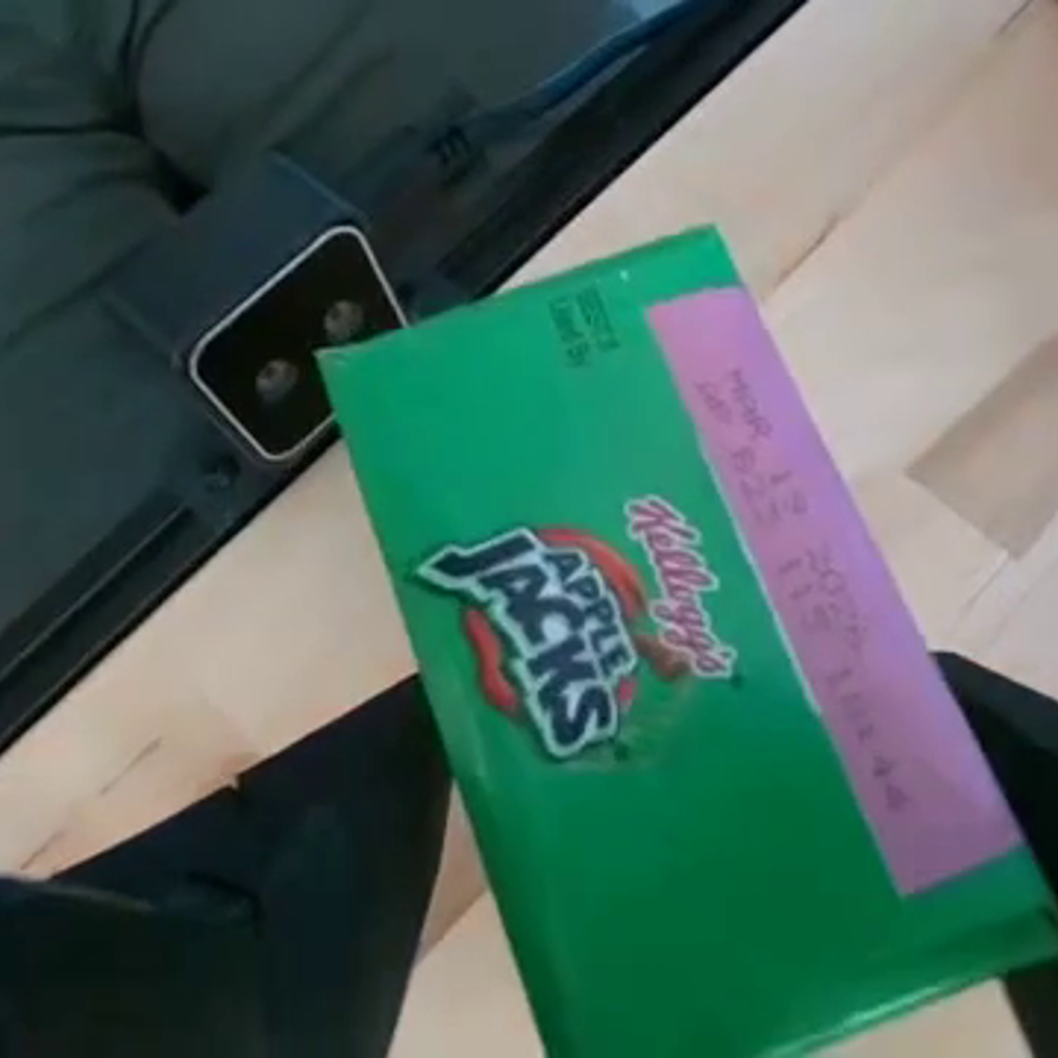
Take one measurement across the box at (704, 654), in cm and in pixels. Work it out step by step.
Real size ~ 4.0 cm
Edges: (446, 742), (894, 591)
Size in pixels = sqrt((894 - 446)**2 + (742 - 591)**2) = 473 px
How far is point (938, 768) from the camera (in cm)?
7.5
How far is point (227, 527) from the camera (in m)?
0.212
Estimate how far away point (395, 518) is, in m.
0.086
